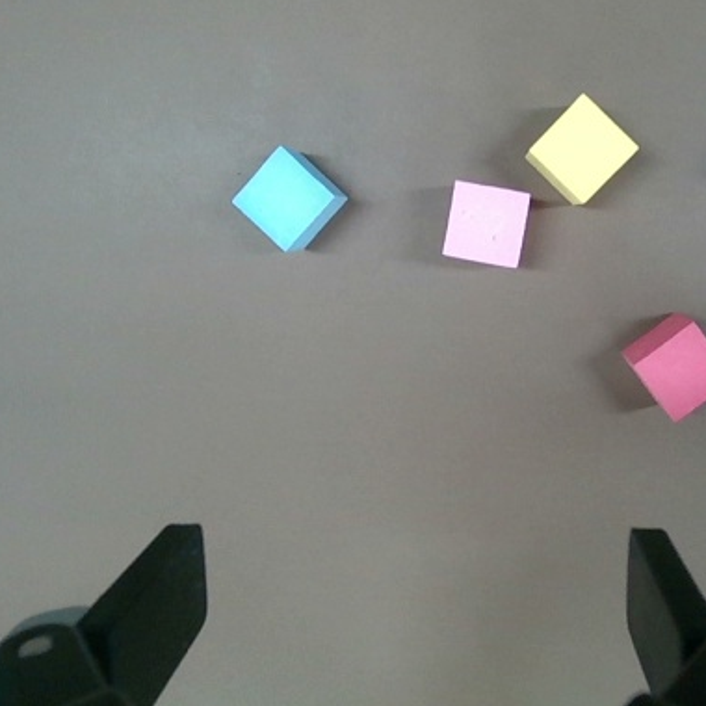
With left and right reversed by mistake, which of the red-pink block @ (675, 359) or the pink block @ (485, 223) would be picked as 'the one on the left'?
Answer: The red-pink block.
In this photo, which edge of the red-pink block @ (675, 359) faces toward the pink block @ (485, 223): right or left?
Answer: Left.
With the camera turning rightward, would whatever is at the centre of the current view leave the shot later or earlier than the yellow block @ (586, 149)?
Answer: Earlier.
